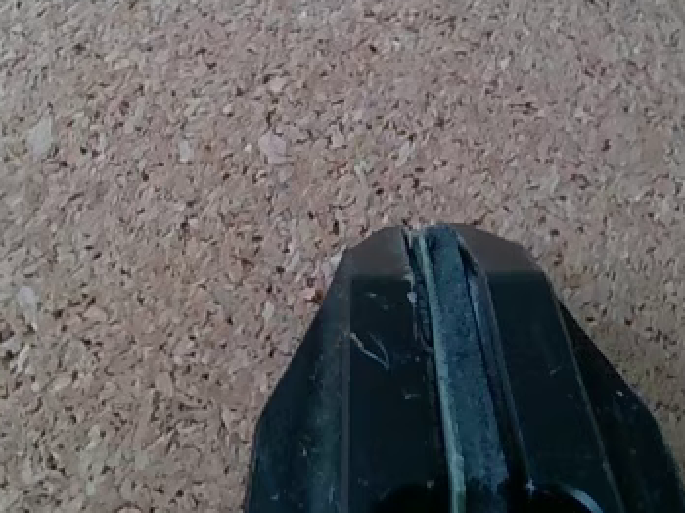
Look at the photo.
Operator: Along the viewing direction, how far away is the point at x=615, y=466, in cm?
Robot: 6.1 centimeters.
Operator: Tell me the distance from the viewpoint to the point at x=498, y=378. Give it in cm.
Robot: Maybe 6.7 centimeters.
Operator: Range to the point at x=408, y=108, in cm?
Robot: The camera is 11.8 centimeters from the point at x=408, y=108.
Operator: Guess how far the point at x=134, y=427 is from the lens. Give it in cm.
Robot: 10.0 centimeters from the camera.
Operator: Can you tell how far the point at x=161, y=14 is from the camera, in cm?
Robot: The camera is 12.1 centimeters from the point at x=161, y=14.
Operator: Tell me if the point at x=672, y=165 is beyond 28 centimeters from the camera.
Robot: no
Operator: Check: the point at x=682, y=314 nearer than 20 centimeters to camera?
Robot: yes
